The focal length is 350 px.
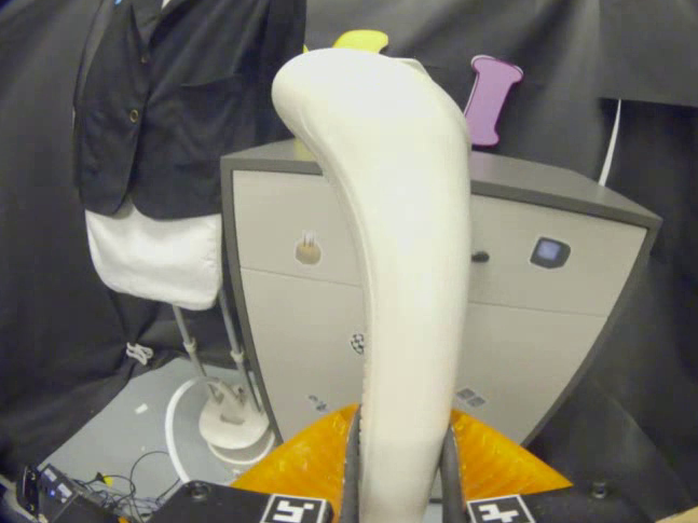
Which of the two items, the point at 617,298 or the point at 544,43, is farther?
the point at 544,43

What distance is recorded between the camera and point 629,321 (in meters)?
0.670

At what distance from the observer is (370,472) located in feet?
0.322

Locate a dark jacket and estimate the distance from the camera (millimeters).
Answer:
(192, 81), 422 millimeters

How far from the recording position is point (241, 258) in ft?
1.487

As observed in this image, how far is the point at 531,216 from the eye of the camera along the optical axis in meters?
0.334

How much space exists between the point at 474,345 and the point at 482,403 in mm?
157

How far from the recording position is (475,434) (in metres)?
0.105

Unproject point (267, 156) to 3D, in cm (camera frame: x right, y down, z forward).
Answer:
(-10.0, -14.0, 38.6)

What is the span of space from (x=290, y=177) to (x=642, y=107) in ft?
2.839

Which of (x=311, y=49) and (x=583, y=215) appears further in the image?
(x=311, y=49)

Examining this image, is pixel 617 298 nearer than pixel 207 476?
Yes

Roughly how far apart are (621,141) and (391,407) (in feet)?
3.230

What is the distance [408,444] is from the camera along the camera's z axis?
100 mm

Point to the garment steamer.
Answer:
(397, 232)

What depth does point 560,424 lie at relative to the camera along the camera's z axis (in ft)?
2.743

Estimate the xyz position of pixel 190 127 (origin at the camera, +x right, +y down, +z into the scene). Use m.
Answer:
(-0.248, -0.228, 0.448)

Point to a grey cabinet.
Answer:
[559,307]

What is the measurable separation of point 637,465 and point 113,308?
203.1 centimetres

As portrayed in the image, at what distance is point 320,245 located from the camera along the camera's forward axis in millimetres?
416

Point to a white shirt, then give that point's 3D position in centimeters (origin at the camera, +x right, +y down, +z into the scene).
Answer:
(158, 256), at (-33.3, -1.2, 53.5)
